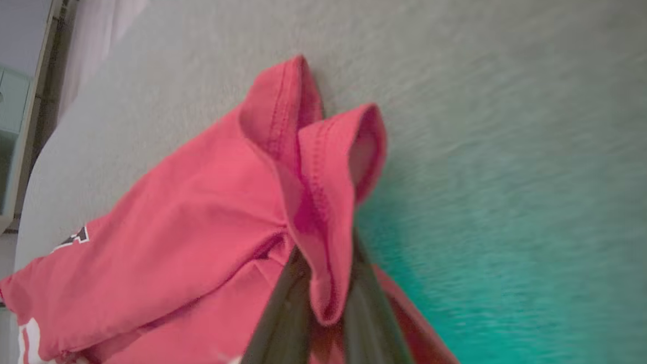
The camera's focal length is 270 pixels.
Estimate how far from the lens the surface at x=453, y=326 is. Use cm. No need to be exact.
9
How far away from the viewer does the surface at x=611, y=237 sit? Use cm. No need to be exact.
7
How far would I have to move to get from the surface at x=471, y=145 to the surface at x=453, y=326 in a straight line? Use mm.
62
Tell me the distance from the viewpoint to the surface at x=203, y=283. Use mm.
128
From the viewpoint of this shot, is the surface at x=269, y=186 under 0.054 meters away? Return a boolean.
False
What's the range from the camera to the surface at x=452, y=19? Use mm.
104
